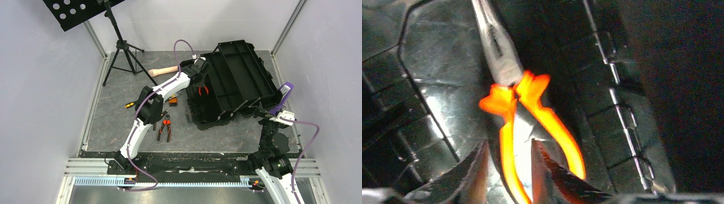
Moving straight along its axis, the tool tip reaches the level of the box at x=437, y=52 after 6.1 centimeters.
Aligning the TCP with the box at x=437, y=52 requires a shift to the left.
